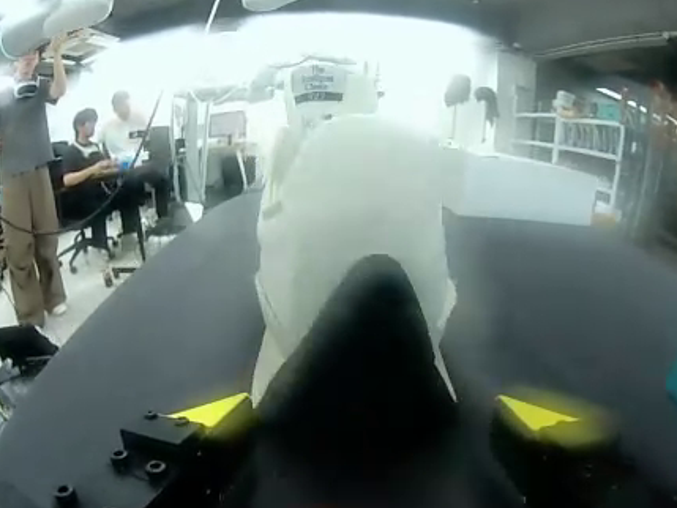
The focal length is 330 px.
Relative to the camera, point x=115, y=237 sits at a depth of 237.2 cm.
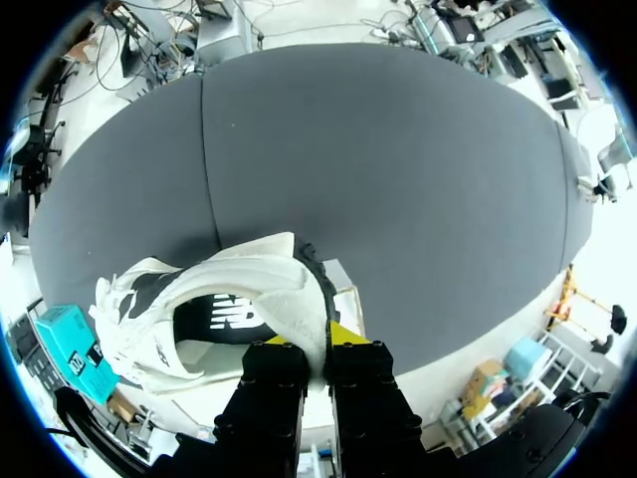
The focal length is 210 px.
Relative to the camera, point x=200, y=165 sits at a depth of 26.2 cm.
